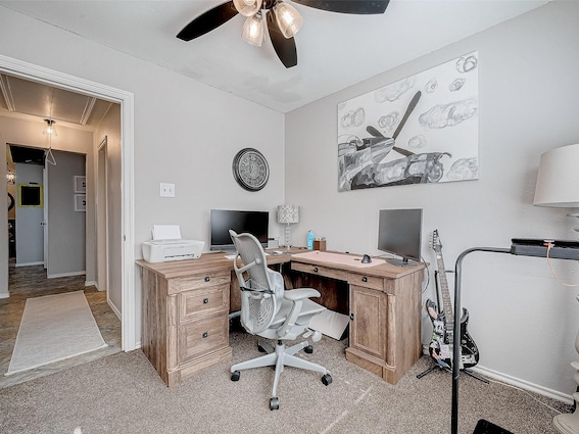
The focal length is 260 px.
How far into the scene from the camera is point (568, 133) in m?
1.54

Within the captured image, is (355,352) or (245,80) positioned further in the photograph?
(245,80)

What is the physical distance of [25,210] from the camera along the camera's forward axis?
5.79 m

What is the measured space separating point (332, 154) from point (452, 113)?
3.93ft

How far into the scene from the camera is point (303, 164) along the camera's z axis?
10.5 feet

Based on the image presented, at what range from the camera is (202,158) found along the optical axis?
8.93 feet

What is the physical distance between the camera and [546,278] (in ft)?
5.29

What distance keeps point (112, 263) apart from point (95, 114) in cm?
203

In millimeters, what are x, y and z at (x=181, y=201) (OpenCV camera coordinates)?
(-1056, -152, 2571)

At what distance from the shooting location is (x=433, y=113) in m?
2.09

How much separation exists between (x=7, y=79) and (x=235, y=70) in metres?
2.27

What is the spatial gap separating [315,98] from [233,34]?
4.18 feet

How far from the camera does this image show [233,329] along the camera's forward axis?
2.66 meters

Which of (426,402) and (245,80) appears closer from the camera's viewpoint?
(426,402)

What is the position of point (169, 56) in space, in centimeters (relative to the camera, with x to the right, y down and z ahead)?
(-105, -140, 229)

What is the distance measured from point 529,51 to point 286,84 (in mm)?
1950

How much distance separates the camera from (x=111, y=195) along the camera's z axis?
321 centimetres

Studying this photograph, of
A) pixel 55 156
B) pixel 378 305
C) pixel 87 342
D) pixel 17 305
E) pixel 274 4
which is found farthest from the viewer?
pixel 55 156

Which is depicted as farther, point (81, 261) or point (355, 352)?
point (81, 261)

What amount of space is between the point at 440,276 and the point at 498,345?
59 cm

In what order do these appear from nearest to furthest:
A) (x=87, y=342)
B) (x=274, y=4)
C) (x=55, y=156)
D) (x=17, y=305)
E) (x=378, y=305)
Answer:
1. (x=274, y=4)
2. (x=378, y=305)
3. (x=87, y=342)
4. (x=17, y=305)
5. (x=55, y=156)

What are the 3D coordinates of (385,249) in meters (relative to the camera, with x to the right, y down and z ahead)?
(0.83, 0.28, 2.21)

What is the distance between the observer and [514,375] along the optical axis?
67.9 inches
